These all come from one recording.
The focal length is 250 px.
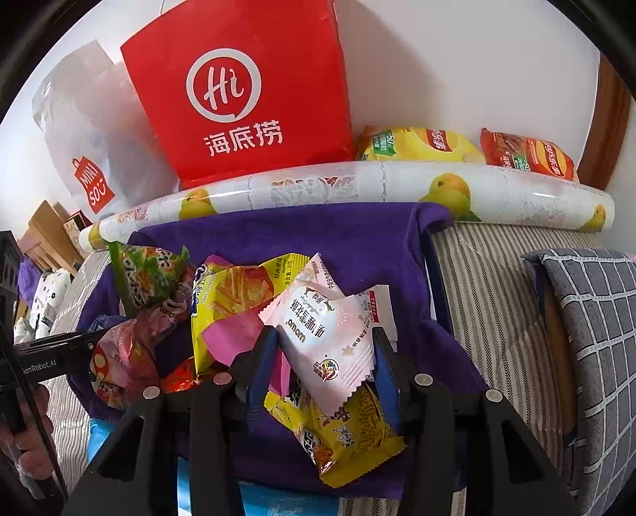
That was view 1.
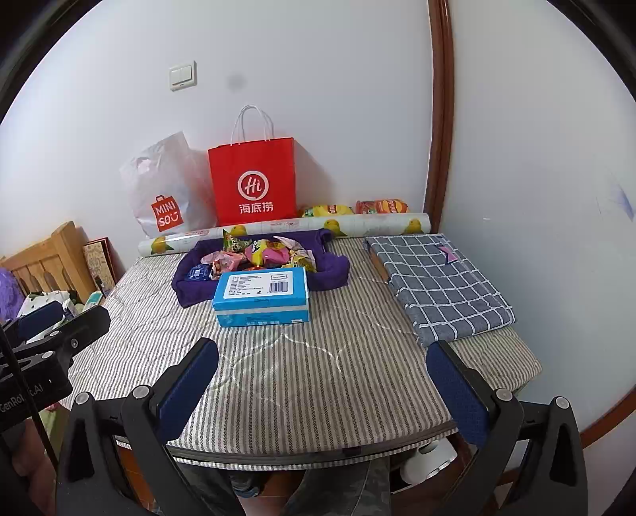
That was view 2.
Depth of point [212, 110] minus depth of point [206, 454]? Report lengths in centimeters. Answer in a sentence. The difference in camera distance, point [212, 110] minus point [206, 454], is 33.5 cm.
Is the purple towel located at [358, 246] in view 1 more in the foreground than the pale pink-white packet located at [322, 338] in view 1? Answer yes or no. no
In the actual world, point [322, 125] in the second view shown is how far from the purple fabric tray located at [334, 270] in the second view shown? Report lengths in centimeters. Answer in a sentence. The distance separating point [322, 125] in the second view shown and the purple fabric tray located at [334, 270] in the second view shown is roughly 46.2 cm.
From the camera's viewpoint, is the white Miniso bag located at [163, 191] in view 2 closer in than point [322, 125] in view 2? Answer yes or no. yes
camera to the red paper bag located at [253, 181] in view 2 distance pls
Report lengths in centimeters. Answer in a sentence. Along the camera's viewing axis, the red paper bag located at [253, 181] in view 2 is 60.0 cm out.
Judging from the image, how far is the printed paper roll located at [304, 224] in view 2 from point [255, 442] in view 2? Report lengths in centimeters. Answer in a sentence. The vector from the printed paper roll located at [304, 224] in view 2 to point [255, 442] in view 2 has a length of 51.8 cm.
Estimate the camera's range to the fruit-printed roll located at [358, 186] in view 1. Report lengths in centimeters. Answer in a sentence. The z-distance from the camera to the fruit-printed roll located at [358, 186] in view 1 is 20.0 cm.
